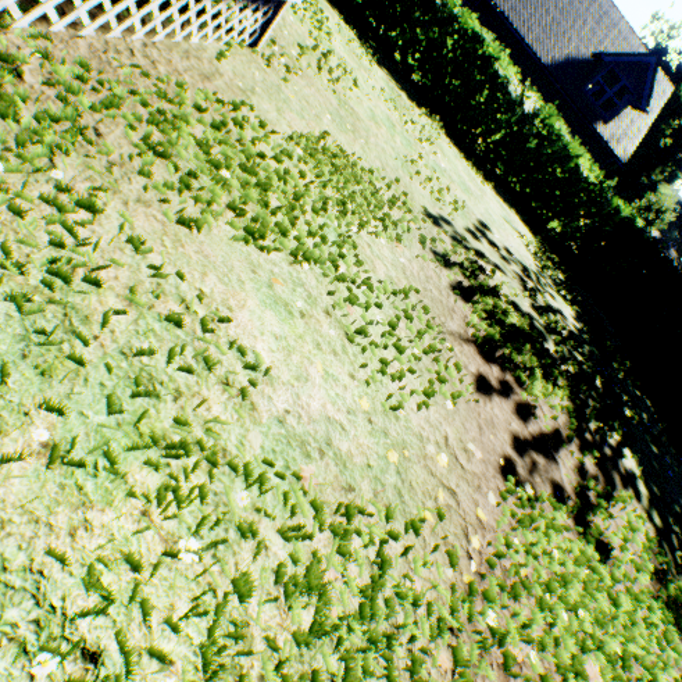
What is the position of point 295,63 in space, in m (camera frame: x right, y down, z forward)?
(-0.71, -4.41, 6.81)

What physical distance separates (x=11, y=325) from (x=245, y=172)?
247cm

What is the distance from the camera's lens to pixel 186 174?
332 cm

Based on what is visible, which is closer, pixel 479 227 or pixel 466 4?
pixel 479 227

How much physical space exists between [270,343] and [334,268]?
1216 mm

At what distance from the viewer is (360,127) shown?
23.9 feet

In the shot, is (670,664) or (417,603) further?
(670,664)

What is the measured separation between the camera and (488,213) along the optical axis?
9518 mm

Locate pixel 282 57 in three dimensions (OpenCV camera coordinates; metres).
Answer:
(-0.87, -4.31, 6.53)

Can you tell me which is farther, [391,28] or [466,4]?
[466,4]

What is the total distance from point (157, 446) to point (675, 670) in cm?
484

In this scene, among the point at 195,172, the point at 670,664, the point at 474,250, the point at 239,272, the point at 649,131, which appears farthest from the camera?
the point at 649,131

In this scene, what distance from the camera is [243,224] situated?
349 cm

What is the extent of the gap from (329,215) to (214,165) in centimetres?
125

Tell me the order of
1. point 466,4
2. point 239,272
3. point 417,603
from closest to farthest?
1. point 417,603
2. point 239,272
3. point 466,4

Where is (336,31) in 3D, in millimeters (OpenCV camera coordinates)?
(-80, -7282, 9954)

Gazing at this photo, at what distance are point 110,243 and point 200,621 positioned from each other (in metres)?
1.84

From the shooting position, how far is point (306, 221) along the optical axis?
4117 millimetres

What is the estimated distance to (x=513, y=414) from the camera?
4.88 m

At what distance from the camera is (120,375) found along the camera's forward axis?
7.18ft

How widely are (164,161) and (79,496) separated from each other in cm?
236

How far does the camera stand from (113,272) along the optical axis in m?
2.42

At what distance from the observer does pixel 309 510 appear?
2469mm
